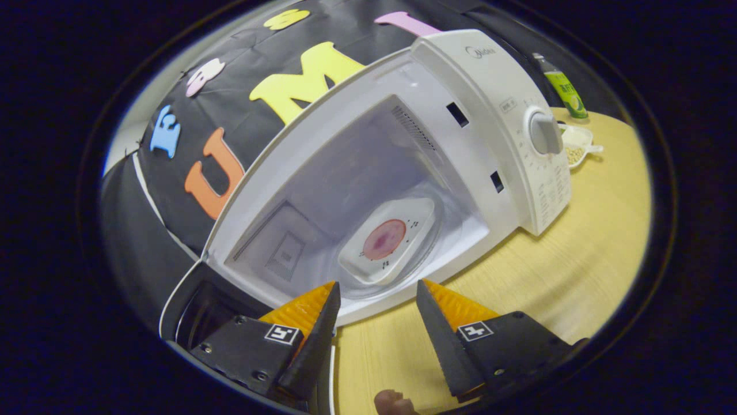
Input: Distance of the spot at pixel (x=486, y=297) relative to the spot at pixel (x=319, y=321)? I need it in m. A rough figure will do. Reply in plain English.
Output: The real-world distance between the spot at pixel (x=319, y=321) and the spot at pixel (x=486, y=297) is approximately 0.18 m.
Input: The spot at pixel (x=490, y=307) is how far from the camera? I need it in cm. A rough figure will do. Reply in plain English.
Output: From the viewpoint of this photo, the spot at pixel (x=490, y=307) is 14 cm away.
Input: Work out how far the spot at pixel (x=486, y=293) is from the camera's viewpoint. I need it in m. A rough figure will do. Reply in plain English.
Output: The distance between the lens and the spot at pixel (x=486, y=293) is 0.16 m.
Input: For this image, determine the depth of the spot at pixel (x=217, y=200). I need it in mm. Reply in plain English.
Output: The camera is separated from the spot at pixel (x=217, y=200) by 467 mm.
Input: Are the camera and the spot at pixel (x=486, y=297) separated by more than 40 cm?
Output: No.
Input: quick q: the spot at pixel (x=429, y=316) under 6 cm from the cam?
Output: No.
